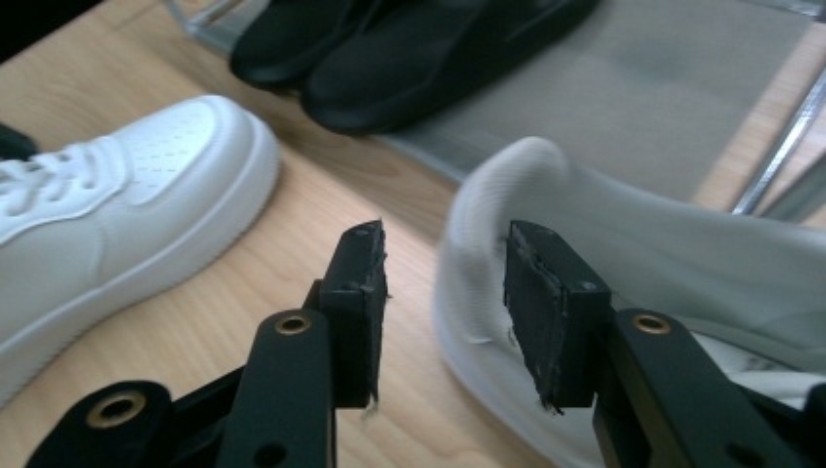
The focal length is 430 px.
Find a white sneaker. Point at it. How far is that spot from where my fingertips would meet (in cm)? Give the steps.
Where the fingertips would meet: at (445, 258), depth ~ 11.2 cm
White sneaker: at (127, 207), depth ~ 21.8 cm
Ahead = object depth - fingertip depth = 21.8 - 11.2 = 10.6 cm
Right of the fingertips ~ -15.6 cm
Down from the fingertips ~ -2.0 cm
Straight-line distance = sqrt(ahead**2 + right**2 + down**2) = sqrt(10.6**2 + (-15.6)**2 + (-2.0)**2) = 19.0 cm
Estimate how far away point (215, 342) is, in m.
0.234
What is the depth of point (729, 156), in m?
0.230
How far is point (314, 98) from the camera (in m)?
0.273
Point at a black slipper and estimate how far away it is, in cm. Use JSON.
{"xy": [439, 45], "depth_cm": 27.4}
